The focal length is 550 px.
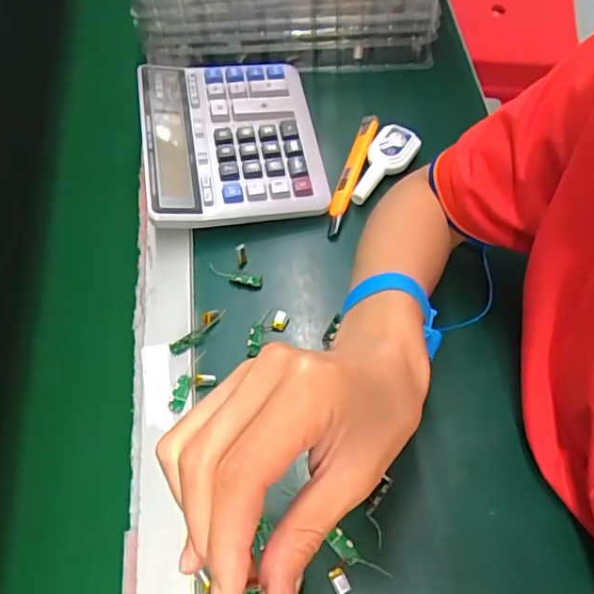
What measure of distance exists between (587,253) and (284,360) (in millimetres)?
192

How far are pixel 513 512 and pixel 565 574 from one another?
0.05 metres

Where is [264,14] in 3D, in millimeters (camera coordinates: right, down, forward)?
(-31, -271, 544)

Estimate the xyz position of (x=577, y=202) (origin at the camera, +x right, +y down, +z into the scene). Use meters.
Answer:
(0.151, -0.051, 0.291)

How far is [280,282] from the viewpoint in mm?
467

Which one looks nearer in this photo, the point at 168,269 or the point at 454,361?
the point at 454,361

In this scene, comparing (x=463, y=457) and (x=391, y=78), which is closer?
(x=463, y=457)

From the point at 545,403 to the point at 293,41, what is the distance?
422 mm

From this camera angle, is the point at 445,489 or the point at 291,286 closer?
the point at 445,489

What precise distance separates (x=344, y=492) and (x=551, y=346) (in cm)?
20.5

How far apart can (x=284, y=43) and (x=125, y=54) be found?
0.19 metres

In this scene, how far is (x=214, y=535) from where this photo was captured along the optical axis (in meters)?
0.18

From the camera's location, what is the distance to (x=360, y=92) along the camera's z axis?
0.60 meters

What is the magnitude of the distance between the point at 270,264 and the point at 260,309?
0.04 metres

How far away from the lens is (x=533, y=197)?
31.9 cm

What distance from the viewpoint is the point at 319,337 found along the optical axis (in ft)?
1.45

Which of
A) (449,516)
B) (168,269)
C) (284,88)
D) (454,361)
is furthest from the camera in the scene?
(284,88)

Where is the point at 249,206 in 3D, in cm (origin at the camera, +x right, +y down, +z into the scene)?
(-4.0, -7.7, 47.5)

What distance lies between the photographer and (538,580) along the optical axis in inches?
13.52

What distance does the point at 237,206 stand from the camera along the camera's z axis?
18.64 inches

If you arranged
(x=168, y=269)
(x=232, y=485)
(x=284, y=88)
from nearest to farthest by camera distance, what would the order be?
(x=232, y=485) → (x=168, y=269) → (x=284, y=88)

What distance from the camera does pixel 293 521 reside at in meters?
0.20

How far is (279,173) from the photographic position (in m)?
0.49
